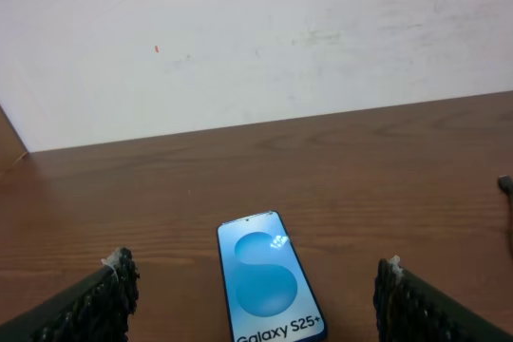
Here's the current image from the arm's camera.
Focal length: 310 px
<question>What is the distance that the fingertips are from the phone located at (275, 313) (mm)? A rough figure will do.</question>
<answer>178 millimetres away.</answer>
